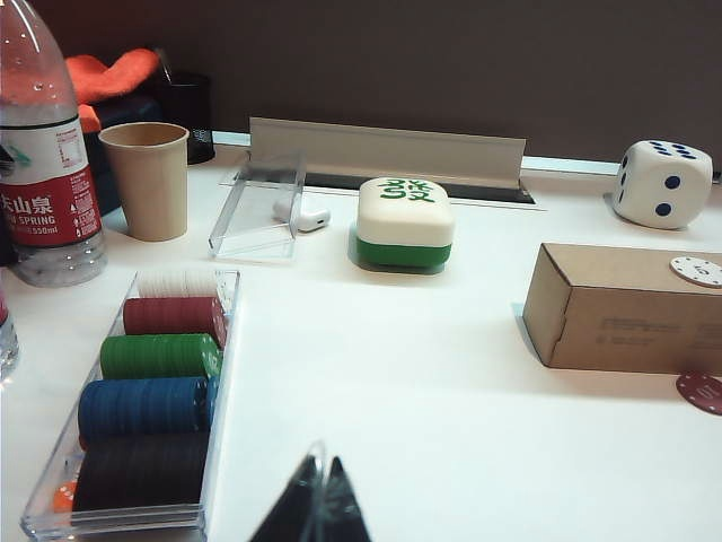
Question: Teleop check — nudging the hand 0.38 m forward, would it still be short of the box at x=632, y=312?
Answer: no

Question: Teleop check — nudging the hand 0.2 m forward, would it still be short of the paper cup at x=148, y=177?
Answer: yes

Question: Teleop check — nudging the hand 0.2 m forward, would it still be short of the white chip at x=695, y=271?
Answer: yes

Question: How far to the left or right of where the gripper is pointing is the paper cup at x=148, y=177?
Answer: 18.6 cm left

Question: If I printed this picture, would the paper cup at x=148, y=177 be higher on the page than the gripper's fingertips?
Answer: yes

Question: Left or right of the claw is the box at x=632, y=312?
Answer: right

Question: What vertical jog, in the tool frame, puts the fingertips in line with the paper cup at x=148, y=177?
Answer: 6.4 cm down

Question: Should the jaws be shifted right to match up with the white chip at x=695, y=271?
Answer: yes

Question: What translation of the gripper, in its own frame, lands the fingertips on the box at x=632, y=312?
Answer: 18.0 cm right; 10.8 cm down; 22.2 cm forward

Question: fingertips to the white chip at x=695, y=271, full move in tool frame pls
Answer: 23.0 cm right; 9.2 cm down; 24.8 cm forward

